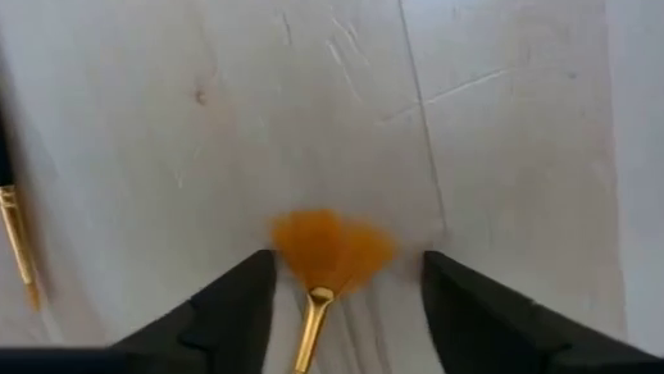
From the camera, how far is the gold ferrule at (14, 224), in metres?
approximately 0.096 metres
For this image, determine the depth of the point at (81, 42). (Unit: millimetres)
approximately 87 millimetres
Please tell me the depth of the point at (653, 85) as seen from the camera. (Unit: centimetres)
approximately 9.9 centimetres
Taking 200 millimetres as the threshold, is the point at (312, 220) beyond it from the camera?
no
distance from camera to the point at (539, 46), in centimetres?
approximately 9.4 centimetres
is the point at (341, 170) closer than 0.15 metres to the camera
yes
